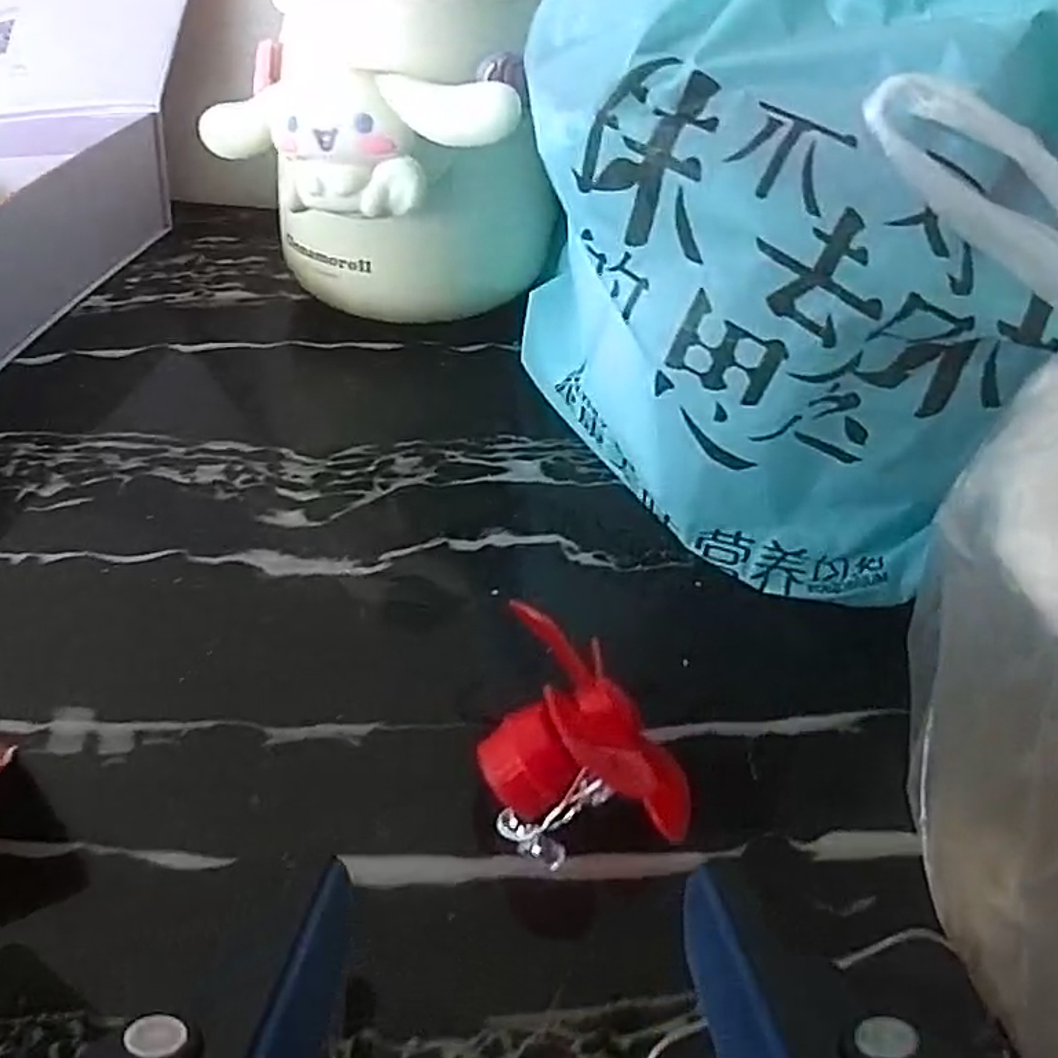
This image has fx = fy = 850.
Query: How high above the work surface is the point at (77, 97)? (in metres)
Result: approx. 0.066 metres
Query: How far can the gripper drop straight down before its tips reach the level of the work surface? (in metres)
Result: approx. 0.027 metres
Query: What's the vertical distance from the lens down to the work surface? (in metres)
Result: approx. 0.151 metres
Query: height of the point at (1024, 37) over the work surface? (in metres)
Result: approx. 0.148 metres
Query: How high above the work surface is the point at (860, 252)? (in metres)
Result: approx. 0.100 metres
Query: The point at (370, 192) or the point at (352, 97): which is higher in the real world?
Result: the point at (352, 97)
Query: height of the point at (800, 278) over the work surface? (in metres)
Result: approx. 0.091 metres
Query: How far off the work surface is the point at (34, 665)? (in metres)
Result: approx. 0.000 metres
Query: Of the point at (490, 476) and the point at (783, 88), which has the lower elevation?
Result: the point at (490, 476)
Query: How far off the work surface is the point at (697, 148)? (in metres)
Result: approx. 0.107 metres
